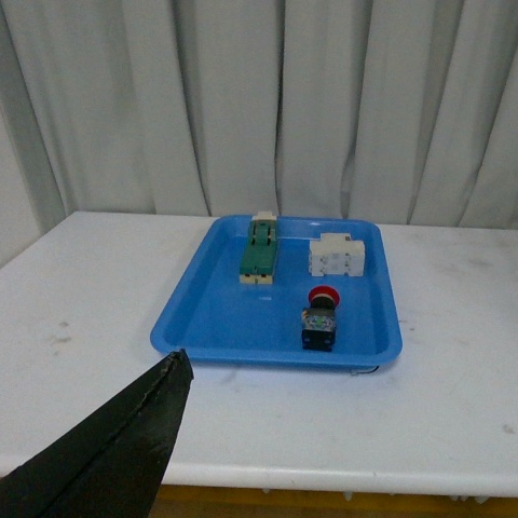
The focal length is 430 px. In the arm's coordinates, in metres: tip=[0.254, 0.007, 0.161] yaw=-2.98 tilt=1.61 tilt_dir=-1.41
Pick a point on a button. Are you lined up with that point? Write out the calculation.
Button: pixel (319, 315)
Spot straight below the gripper: below the picture
Error right in the picture ≈ 0.001 m
Error up in the picture ≈ 0.315 m
Picture right, in the arm's axes = (cos(yaw), sin(yaw)) = (cos(-2.98), sin(-2.98)) = (-0.987, -0.161)
Picture up, in the arm's axes = (-sin(yaw), cos(yaw)) = (0.161, -0.987)
Move = error right · picture right + error up · picture up = 0.001 · (-0.987, -0.161) + 0.315 · (0.161, -0.987) = (0.050, -0.311) m
Goal = tip + move = (0.254, 0.007) + (0.050, -0.311) = (0.304, -0.304) m
Distance to move = √(0.050² + (-0.311)²) = 0.315 m
Lined up (within 0.02 m)? 0.315 ≥ 0.02, so no
